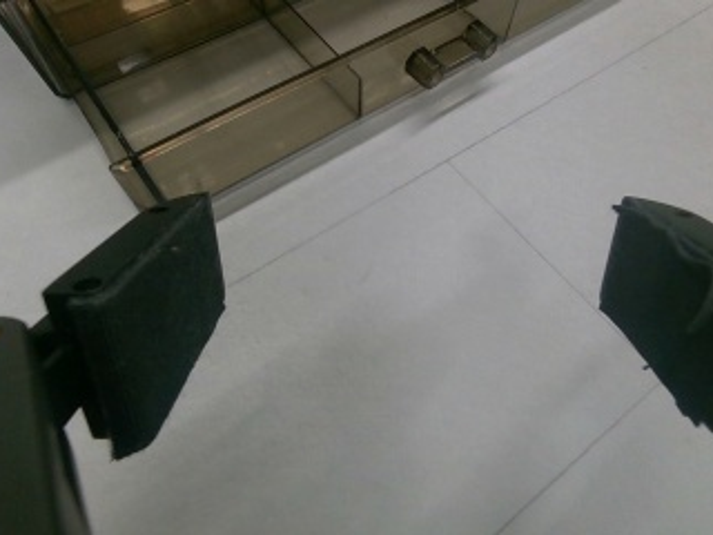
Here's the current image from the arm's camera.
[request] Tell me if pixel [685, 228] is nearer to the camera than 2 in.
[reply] no
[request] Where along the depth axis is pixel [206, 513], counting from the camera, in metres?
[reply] 0.113 m
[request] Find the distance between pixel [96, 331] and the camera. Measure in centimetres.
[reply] 6.3 cm
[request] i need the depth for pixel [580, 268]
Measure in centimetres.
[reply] 14.0 cm
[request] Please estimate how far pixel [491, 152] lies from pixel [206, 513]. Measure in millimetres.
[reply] 135 mm
